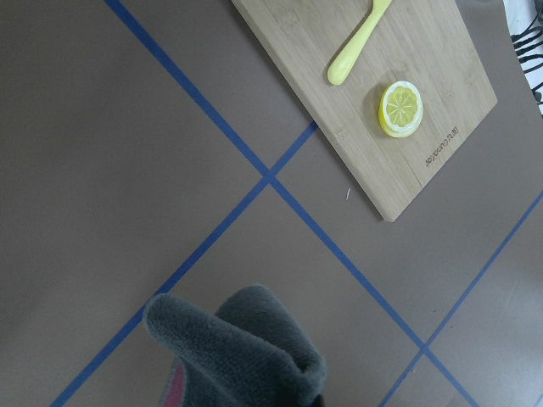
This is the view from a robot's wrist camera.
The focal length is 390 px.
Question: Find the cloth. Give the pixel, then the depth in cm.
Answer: (237, 348), 14 cm

